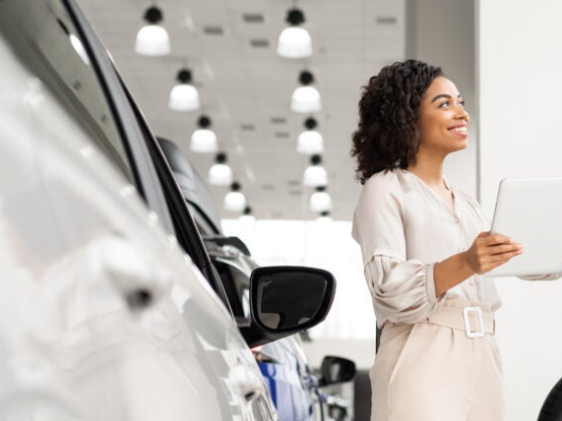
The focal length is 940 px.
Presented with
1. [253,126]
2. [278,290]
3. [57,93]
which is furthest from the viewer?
[253,126]

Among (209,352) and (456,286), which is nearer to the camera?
(209,352)

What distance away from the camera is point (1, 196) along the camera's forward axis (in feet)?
1.71

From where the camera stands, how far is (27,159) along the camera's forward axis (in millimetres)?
560

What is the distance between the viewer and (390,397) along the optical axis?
2266 millimetres

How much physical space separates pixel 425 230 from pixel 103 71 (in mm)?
1445

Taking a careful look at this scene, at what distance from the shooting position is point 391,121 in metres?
2.54

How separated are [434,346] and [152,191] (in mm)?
1286

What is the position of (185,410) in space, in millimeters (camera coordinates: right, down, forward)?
(-76, 161, 763)

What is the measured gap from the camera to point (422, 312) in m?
2.27

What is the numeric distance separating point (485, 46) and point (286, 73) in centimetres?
786

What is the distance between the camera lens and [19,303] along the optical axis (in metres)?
0.52

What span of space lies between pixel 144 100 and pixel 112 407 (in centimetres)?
1339

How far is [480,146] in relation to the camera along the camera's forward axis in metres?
4.62

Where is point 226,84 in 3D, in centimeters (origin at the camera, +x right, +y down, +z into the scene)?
(-73, -173, 1298)

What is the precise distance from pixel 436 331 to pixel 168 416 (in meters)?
1.65

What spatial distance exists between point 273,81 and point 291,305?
447 inches

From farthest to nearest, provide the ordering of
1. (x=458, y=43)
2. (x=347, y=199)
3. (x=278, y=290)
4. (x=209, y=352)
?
(x=347, y=199)
(x=458, y=43)
(x=278, y=290)
(x=209, y=352)

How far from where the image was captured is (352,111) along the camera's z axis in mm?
14192

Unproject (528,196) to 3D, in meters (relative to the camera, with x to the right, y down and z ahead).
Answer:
(0.56, -0.03, 2.11)

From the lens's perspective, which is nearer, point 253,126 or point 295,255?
point 253,126

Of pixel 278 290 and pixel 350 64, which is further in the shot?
pixel 350 64

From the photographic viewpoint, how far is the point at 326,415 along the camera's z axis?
4.69 meters
